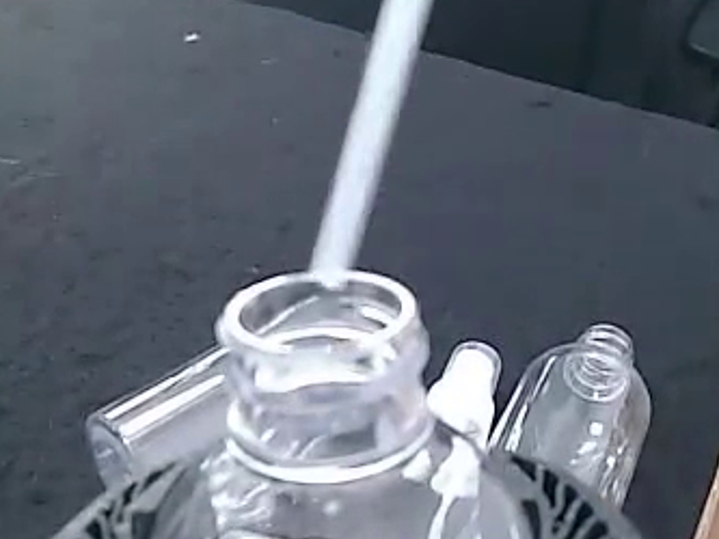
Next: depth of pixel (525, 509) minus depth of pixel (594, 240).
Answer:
Estimated -36 cm.
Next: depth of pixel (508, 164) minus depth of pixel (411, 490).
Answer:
Estimated 42 cm.
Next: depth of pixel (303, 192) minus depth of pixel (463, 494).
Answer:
Estimated 38 cm.
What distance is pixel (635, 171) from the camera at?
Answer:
Close to 52 cm.
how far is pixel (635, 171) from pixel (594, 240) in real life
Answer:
They're about 7 cm apart.
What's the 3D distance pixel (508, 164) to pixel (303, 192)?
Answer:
The distance is about 11 cm.
